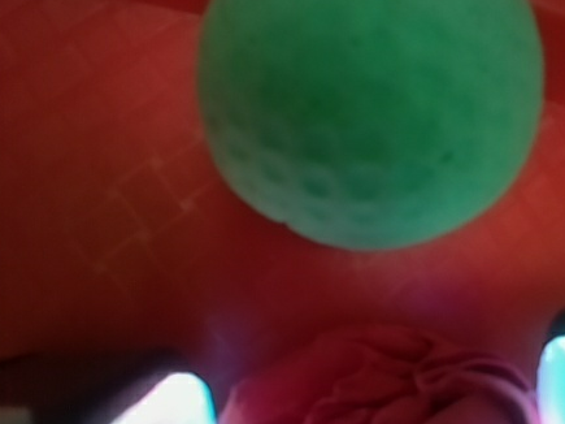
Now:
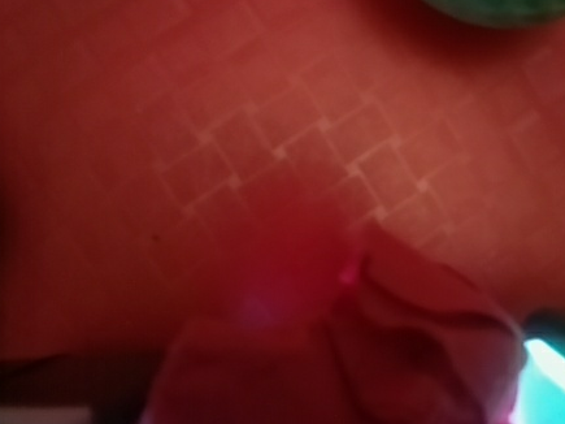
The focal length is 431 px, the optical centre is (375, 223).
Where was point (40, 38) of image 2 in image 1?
out of view
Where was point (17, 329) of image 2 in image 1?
out of view
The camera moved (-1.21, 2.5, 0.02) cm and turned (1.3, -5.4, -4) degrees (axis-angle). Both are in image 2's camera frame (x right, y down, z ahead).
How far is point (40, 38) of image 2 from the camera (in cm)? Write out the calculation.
Match in image 1: out of view, so can't triangulate
Depth by eye ≈ 6.0 cm
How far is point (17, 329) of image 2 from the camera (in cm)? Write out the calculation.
Match in image 1: out of view, so can't triangulate
Depth by eye ≈ 6.1 cm
